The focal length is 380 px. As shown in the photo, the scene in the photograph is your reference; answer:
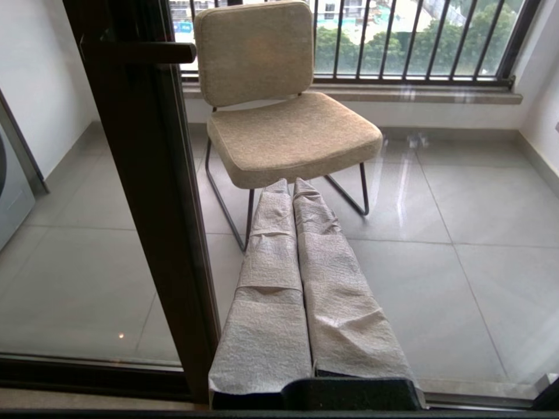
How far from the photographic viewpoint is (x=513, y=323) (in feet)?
4.238

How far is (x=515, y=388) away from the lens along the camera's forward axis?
3.734ft

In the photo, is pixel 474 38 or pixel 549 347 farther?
pixel 474 38

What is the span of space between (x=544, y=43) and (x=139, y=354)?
85.94 inches

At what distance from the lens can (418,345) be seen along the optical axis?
122.2cm

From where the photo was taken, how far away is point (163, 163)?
50.3 centimetres

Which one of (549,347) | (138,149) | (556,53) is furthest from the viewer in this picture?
(556,53)

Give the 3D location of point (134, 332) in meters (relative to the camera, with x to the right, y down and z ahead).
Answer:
(-0.492, 0.418, 1.246)

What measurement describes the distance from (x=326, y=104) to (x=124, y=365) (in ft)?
4.128

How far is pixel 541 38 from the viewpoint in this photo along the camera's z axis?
183.3 centimetres

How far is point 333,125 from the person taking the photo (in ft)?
4.944

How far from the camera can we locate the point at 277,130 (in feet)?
4.923

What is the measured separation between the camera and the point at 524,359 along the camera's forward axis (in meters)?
1.198

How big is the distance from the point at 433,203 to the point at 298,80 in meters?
0.813

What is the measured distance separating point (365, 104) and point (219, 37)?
854 mm

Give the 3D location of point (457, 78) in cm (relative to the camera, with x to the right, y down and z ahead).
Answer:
(91.7, -67.5, 202.4)

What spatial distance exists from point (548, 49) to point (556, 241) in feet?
3.048

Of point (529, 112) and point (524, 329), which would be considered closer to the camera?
point (524, 329)

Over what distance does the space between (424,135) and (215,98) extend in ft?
3.739

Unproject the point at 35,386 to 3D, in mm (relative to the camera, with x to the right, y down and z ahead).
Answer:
(-719, 523, 1063)

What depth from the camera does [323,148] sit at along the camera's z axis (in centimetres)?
138.9

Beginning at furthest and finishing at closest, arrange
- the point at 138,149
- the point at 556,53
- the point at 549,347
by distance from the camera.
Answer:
the point at 556,53 → the point at 549,347 → the point at 138,149

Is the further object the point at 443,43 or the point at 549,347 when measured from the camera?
the point at 443,43
